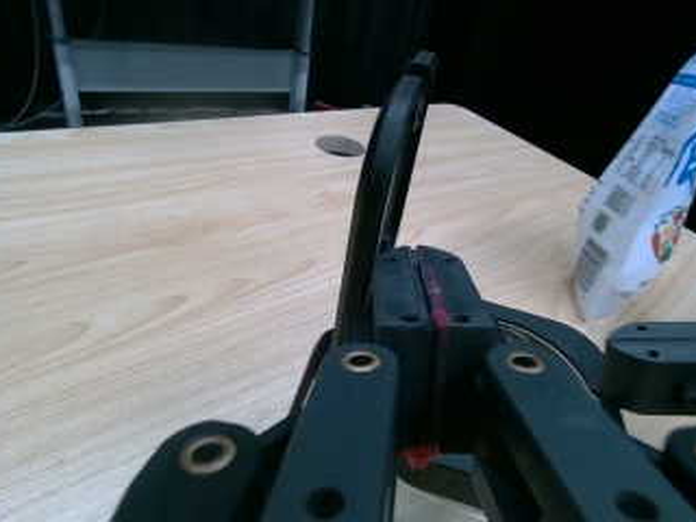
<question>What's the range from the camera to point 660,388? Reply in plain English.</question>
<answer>In camera coordinates, point 660,388 has a depth of 127 mm.</answer>
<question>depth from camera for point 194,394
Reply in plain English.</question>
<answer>The estimated depth of point 194,394 from the camera is 219 mm.</answer>
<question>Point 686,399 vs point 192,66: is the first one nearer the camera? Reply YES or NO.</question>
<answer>YES.</answer>
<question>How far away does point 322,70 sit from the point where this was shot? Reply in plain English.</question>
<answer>The distance from the camera to point 322,70 is 1756 mm.</answer>
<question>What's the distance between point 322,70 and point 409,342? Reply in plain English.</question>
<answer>Straight-line distance, point 322,70 to point 409,342: 1827 mm.</answer>
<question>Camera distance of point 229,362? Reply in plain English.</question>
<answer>Point 229,362 appears at a camera distance of 237 mm.</answer>
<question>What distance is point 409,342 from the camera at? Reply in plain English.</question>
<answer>Relative to the camera, point 409,342 sits at a depth of 79 mm.</answer>
